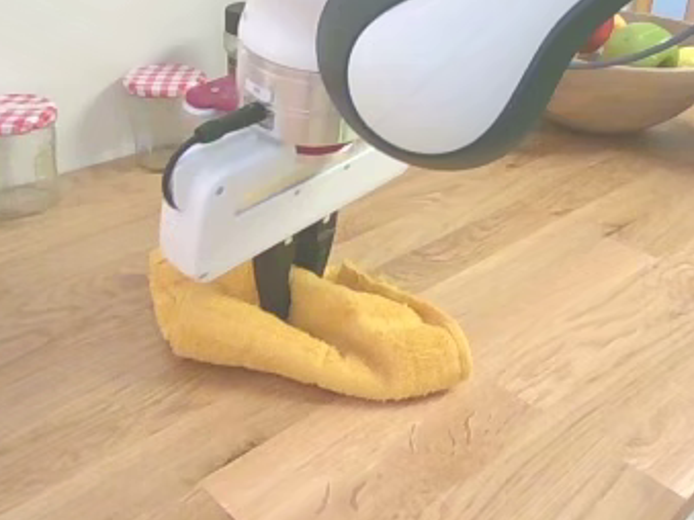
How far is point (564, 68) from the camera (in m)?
0.312
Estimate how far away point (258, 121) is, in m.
0.450
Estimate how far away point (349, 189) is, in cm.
53.4
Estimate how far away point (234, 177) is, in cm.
43.6
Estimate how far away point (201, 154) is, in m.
0.429
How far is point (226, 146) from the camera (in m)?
0.441
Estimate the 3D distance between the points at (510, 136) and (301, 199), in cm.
19.9
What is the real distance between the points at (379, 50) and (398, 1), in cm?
2.0
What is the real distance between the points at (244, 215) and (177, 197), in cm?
4.4
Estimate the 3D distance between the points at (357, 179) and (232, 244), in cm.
10.9
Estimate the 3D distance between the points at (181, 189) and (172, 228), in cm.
3.2
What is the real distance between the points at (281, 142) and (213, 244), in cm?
6.9
